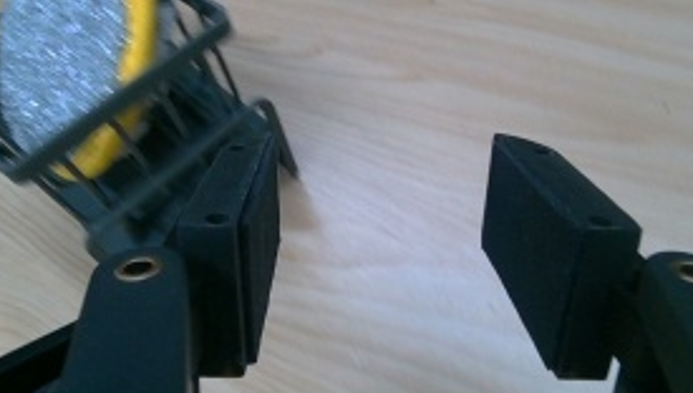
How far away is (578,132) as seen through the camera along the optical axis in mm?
262

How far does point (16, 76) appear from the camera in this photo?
232mm

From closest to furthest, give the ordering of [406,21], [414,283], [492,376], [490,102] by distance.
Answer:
[492,376] < [414,283] < [490,102] < [406,21]

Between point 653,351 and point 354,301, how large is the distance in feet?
0.569

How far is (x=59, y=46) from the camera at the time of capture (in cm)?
21.1

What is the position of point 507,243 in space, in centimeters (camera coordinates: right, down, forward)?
(2.8, 0.8, 9.7)

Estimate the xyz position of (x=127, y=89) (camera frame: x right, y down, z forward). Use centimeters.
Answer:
(-7.4, -3.6, 18.0)

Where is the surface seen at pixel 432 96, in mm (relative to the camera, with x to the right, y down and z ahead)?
(45, -53, 289)

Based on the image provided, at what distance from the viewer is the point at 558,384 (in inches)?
8.15

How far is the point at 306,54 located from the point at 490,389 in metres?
0.210

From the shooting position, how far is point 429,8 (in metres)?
0.328

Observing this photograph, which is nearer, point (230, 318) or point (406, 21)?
point (230, 318)

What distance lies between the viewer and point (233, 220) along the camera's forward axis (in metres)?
0.076

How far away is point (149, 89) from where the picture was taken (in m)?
0.184

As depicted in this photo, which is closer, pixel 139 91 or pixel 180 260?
pixel 180 260

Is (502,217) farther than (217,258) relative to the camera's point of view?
Yes

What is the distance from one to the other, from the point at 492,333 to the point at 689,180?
11.2 centimetres

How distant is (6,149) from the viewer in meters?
0.185

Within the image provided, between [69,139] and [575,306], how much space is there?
158mm

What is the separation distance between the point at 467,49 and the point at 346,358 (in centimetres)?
18.1

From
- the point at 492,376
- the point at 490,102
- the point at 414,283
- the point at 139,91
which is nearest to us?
the point at 139,91

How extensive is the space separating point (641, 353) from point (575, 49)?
25.5 centimetres

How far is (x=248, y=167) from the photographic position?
3.64 inches
